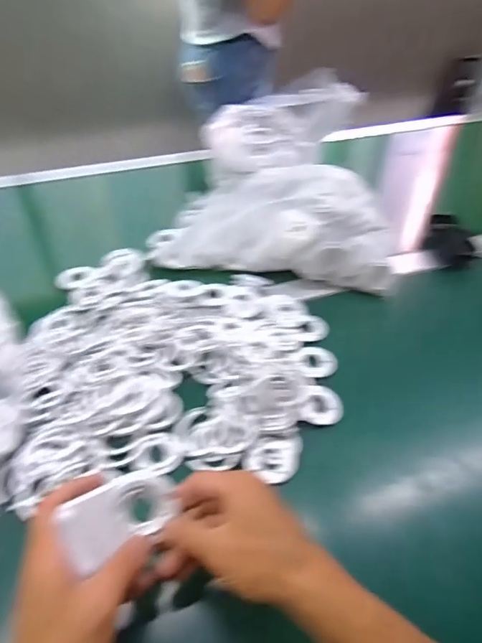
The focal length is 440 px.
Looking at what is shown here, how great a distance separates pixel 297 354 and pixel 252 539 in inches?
10.04

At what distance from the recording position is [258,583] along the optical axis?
0.945ft

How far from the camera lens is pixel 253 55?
1.248m

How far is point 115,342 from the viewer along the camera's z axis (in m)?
0.515

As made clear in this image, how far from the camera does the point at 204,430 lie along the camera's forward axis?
1.457 feet

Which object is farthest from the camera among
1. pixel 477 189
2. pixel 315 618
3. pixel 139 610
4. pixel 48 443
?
pixel 477 189

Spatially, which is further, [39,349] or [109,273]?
[109,273]

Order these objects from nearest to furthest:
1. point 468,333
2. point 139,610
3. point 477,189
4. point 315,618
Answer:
point 315,618 → point 139,610 → point 468,333 → point 477,189

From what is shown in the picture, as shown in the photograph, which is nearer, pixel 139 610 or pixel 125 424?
pixel 139 610

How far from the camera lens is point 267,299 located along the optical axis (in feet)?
1.861

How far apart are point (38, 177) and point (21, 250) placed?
1.117 metres

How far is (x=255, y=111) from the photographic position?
2.420ft

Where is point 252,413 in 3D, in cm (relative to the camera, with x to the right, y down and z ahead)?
(1.2, 9.3, 44.8)

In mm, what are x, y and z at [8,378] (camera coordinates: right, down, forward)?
(-247, 61, 469)

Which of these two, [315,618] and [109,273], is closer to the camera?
[315,618]

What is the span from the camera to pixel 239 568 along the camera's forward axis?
0.961 feet

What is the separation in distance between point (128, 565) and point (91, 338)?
282mm

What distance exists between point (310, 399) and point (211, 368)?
11.7cm

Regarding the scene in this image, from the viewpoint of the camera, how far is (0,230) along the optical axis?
171.4 centimetres

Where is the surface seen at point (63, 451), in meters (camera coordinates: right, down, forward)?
(-0.172, 0.126, 0.429)

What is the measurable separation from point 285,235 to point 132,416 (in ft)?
1.013

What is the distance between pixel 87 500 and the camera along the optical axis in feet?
1.067

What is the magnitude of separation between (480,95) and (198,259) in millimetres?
900
